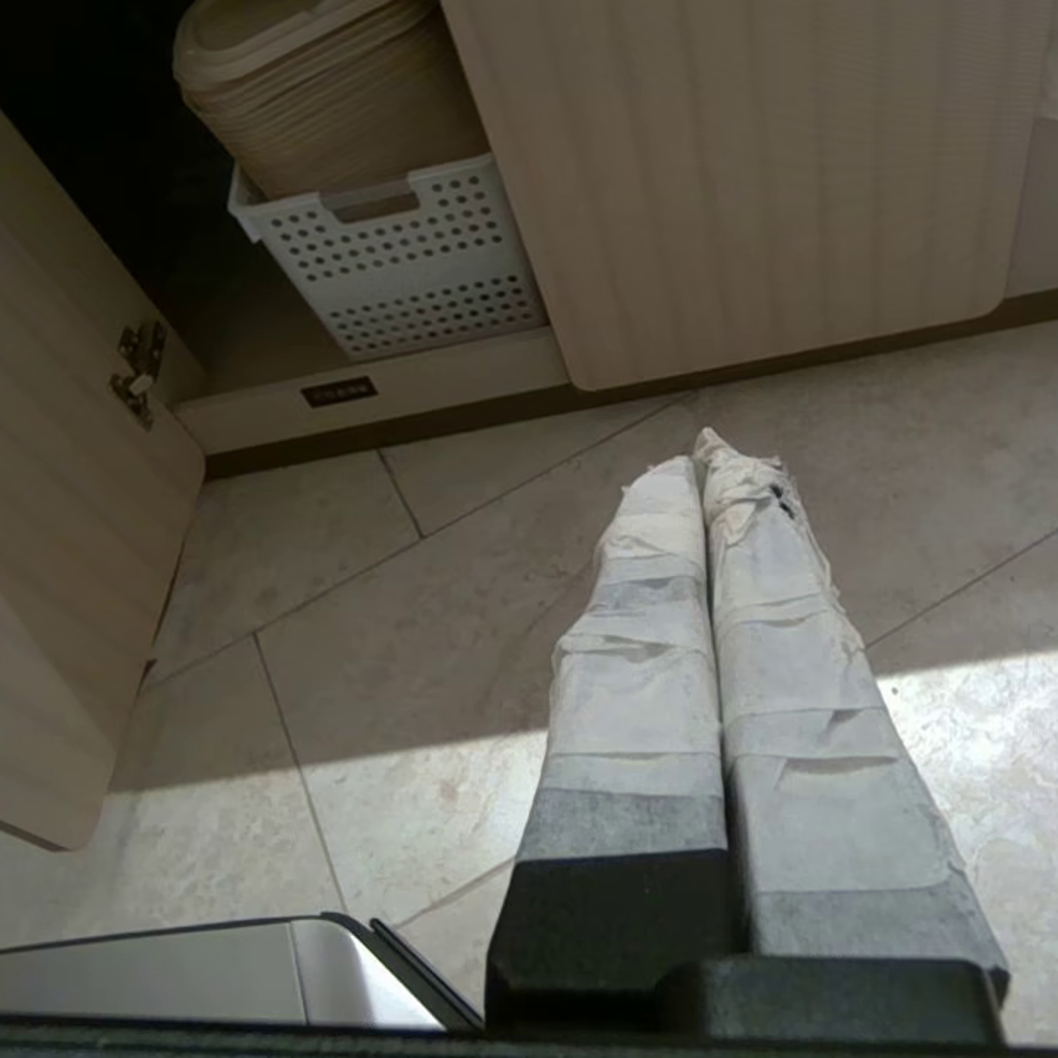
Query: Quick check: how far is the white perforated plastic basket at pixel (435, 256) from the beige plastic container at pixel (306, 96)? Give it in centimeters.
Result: 17.1cm.
